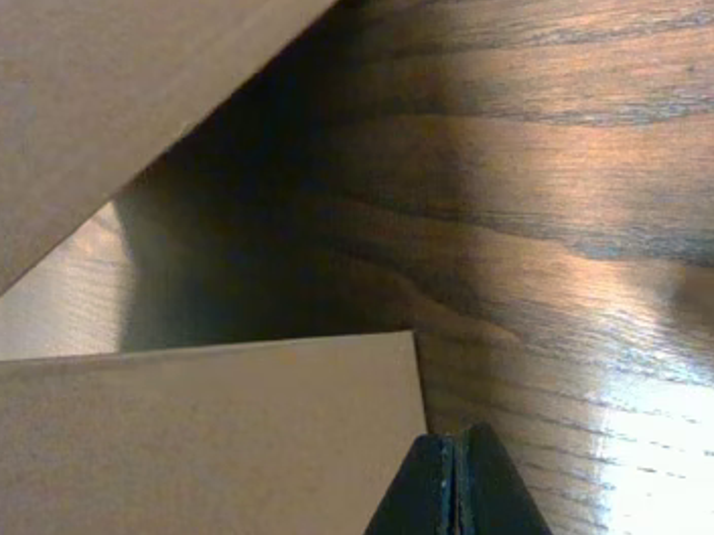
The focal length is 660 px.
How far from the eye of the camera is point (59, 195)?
116 millimetres

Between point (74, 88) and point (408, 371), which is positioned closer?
point (74, 88)

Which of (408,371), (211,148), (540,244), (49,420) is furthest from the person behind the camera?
(211,148)

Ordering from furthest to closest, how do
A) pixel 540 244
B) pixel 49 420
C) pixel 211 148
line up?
pixel 211 148 > pixel 540 244 > pixel 49 420

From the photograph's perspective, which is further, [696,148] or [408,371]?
[408,371]

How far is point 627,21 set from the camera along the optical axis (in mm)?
118

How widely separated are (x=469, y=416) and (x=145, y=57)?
101 mm

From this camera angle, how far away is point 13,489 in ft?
0.331

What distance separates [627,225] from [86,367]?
9.6 centimetres

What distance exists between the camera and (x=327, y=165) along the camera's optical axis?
0.189 m

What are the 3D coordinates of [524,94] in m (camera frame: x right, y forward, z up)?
(0.036, 0.137, 0.037)

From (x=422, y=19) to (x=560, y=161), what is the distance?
55 mm

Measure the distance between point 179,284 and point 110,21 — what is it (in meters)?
0.145

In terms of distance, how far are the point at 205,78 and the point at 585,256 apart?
8.4 centimetres

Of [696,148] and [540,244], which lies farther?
[540,244]

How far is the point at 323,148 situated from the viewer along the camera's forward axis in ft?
0.624

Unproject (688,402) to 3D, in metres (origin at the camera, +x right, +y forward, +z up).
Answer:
(0.059, 0.111, -0.024)

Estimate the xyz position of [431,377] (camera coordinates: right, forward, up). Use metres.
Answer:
(0.018, 0.160, -0.027)

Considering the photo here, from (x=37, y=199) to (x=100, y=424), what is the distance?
0.123 feet

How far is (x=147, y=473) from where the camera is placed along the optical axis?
0.113 meters

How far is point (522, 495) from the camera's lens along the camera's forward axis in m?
0.070

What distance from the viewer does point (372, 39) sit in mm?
174

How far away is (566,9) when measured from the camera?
0.420 feet
